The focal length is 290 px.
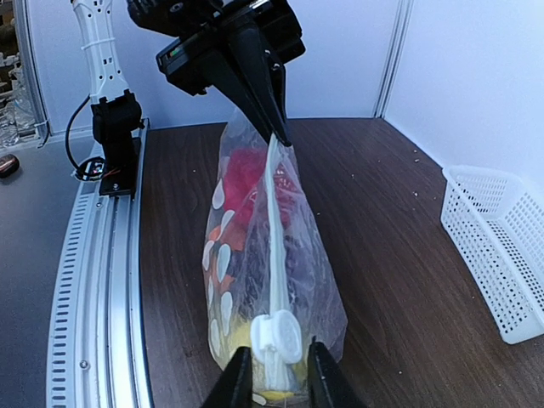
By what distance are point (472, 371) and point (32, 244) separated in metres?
0.67

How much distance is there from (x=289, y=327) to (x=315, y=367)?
0.01 m

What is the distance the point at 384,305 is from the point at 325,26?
690 millimetres

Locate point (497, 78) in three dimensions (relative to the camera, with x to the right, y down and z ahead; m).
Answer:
(0.508, -0.284, 0.483)

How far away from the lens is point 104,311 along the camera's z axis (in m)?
0.29

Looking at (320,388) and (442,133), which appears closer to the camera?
(320,388)

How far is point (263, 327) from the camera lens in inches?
3.17

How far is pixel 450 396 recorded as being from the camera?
0.25 m

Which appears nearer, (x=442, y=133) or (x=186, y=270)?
(x=186, y=270)

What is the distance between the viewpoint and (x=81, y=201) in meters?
0.43

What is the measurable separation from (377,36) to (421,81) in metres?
0.19

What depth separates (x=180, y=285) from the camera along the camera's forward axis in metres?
0.34

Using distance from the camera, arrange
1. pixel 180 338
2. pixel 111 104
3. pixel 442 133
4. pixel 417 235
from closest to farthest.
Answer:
1. pixel 180 338
2. pixel 111 104
3. pixel 417 235
4. pixel 442 133

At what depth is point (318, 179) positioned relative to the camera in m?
0.55

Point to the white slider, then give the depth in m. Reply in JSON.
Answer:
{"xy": [276, 338], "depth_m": 0.077}

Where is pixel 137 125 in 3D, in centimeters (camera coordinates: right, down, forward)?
(-25.2, -13.9, 46.9)

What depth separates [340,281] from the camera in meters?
0.38

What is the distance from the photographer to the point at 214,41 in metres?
0.16
